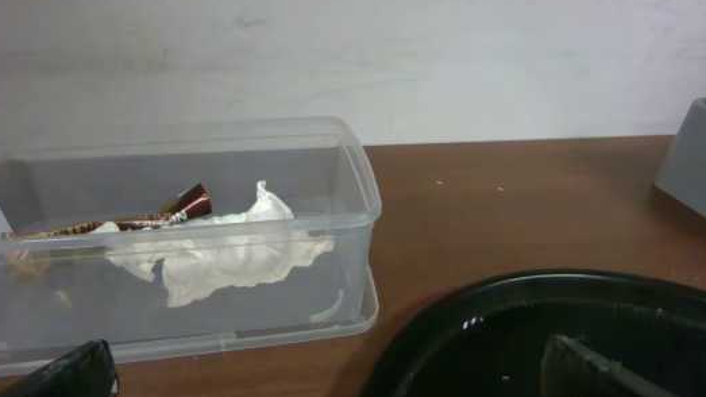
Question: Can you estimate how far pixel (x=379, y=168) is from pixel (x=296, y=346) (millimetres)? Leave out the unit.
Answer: 309

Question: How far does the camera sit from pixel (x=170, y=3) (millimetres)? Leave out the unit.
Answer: 515

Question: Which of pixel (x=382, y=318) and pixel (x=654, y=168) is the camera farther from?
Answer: pixel (x=654, y=168)

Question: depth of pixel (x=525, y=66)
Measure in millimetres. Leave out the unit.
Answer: 610

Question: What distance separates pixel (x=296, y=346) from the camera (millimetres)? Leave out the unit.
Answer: 311

